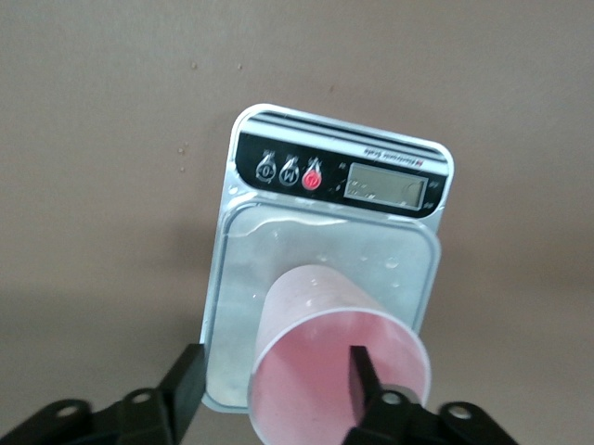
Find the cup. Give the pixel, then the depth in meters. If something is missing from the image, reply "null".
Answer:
310,306, 0.151 m
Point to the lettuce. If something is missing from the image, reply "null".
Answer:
null
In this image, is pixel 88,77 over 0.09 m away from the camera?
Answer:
yes
